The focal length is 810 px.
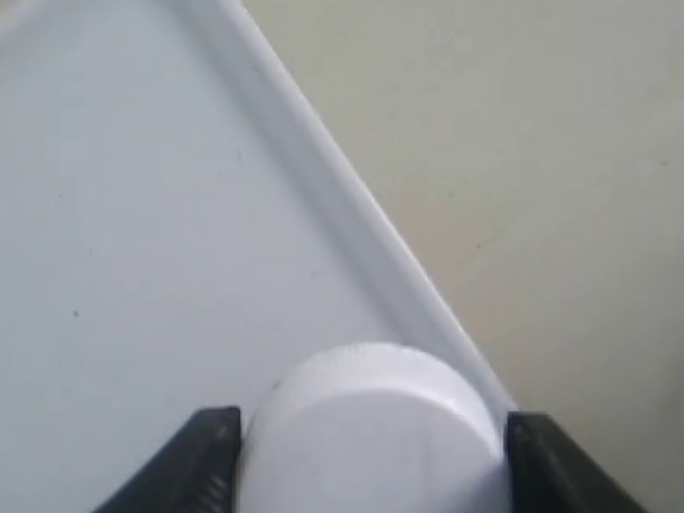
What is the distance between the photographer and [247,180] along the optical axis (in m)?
0.27

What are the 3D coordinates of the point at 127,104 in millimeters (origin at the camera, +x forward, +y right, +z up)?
(274, -72, 51)

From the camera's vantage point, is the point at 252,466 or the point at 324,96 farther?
the point at 324,96

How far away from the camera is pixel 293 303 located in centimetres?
26.6

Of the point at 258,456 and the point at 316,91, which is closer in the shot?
the point at 258,456

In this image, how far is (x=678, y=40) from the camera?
0.25 meters

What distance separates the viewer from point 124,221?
27.5 centimetres

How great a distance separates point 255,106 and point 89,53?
2.35 inches

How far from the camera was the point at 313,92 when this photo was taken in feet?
0.88

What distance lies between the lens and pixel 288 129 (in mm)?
265

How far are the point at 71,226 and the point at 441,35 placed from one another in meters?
0.14

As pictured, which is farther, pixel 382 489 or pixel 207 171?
pixel 207 171

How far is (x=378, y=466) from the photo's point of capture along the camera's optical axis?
0.344 feet

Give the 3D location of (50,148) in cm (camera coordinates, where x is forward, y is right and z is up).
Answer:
(27.8, -9.8, 3.6)

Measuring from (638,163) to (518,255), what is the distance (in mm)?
47

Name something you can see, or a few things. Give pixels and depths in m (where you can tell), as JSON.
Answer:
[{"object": "bottle cap", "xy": [375, 487]}, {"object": "bare counter", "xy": [638, 145], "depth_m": 0.252}, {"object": "white tray", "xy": [64, 227], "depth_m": 0.278}]

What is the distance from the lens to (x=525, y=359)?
0.26 metres

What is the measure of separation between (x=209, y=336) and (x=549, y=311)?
112 mm
